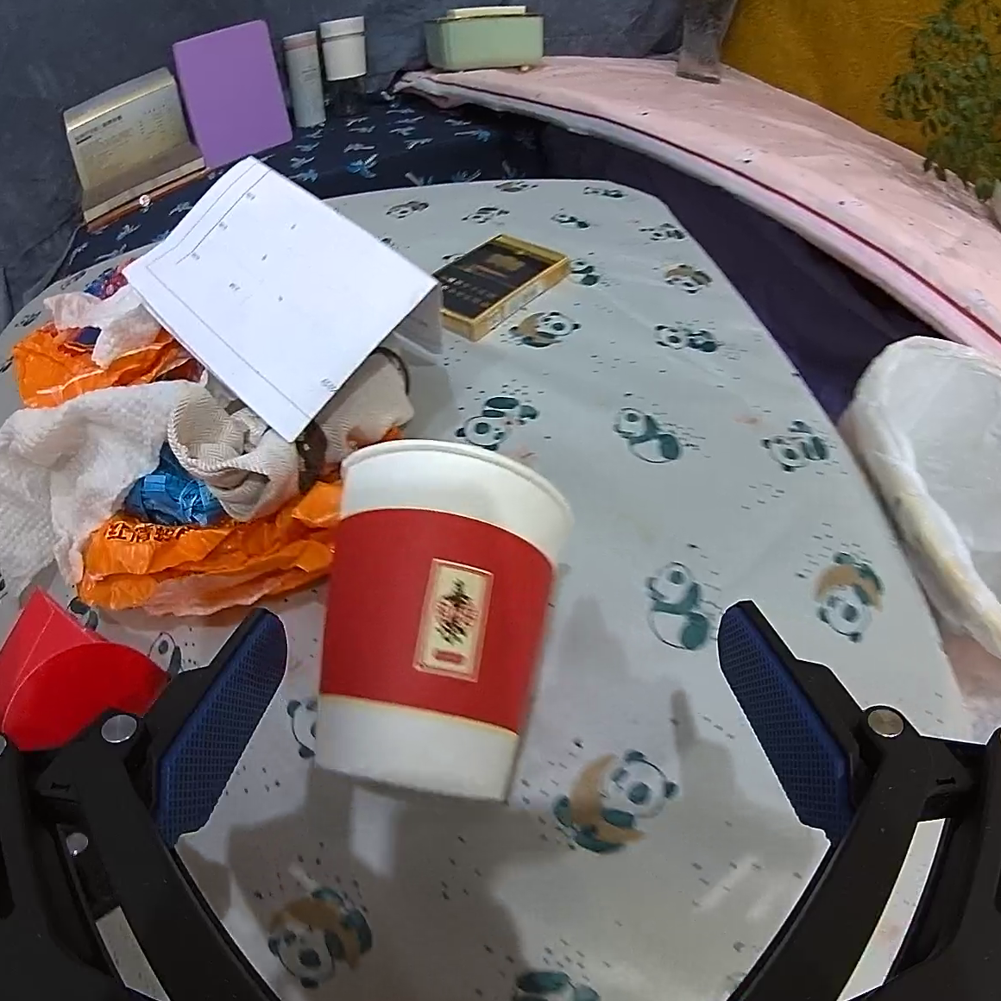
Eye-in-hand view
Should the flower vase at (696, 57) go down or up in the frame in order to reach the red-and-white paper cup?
down
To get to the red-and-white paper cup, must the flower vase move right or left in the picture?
left
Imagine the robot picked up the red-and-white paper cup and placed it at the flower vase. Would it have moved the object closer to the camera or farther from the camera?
farther
